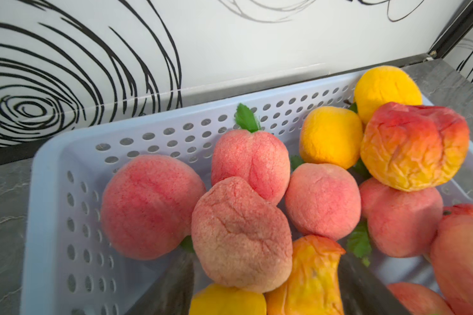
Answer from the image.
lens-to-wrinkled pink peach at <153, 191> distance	13.9 centimetres
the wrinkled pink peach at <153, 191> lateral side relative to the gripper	left
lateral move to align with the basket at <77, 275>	left 9.8 centimetres
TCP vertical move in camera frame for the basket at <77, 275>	down
